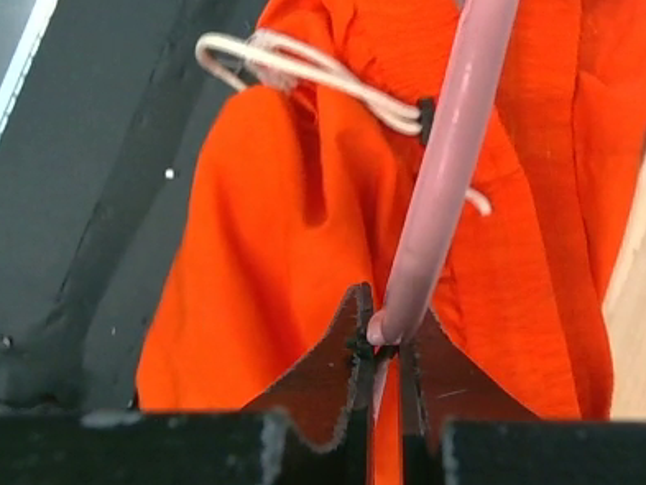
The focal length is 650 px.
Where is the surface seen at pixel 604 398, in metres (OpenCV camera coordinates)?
(0.133, 0.074, 0.293)

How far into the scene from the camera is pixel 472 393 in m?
0.085

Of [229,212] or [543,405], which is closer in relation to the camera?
[543,405]

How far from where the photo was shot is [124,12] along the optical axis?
0.352 metres

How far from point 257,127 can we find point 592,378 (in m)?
0.201

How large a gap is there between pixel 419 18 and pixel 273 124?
0.086 meters

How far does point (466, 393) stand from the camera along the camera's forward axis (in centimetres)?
8.5

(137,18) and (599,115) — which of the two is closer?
(599,115)

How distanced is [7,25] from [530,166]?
0.926 ft

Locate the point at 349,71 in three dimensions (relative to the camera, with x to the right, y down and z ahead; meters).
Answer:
(0.013, -0.083, 0.312)

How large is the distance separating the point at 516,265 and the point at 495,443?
262 millimetres

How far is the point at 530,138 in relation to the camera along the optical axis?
1.036 feet

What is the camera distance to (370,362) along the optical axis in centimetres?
10.1

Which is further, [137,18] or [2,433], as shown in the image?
[137,18]

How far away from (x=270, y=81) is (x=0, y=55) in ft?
0.483

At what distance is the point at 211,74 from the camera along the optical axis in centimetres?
35.7

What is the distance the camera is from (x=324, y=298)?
0.292m

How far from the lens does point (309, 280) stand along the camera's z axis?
0.293 meters

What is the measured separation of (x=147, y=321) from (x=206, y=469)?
355 millimetres

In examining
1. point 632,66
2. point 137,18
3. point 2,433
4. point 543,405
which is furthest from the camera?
point 137,18

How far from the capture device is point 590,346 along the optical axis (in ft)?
0.972

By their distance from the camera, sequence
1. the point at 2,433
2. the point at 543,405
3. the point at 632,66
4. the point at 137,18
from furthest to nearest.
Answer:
the point at 137,18 > the point at 632,66 > the point at 543,405 > the point at 2,433

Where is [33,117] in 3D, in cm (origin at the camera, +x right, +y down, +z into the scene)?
(-15.3, -6.7, 35.8)
